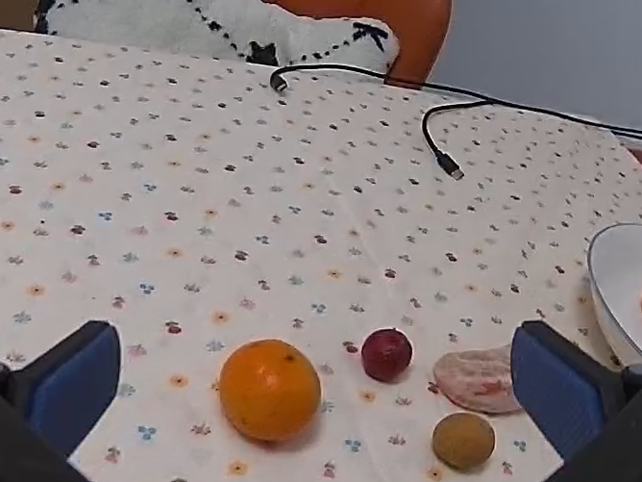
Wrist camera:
Operator: If I want to set a napkin beside the red fruit located at column 386, row 350 on the side facing the orange fruit located at column 269, row 385, which side of the red fruit located at column 386, row 350 is that in the image, right or left?
Robot: Left.
Operator: Starting at the orange fruit located at column 269, row 385 in the picture, which horizontal direction leads toward the red fruit located at column 386, row 350, left or right?
Robot: Right.
Operator: Would a person facing the camera need to reach to their left to get the plate located at column 627, row 255?
Robot: Yes.
